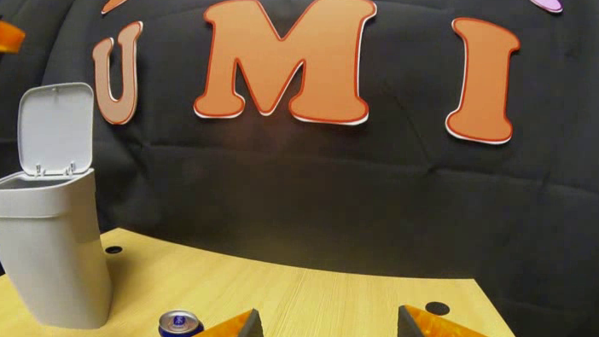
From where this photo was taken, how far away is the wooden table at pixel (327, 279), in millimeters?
504
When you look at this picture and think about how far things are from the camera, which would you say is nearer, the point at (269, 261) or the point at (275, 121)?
point at (275, 121)
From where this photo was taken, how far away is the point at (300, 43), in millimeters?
442
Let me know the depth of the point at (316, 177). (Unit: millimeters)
493
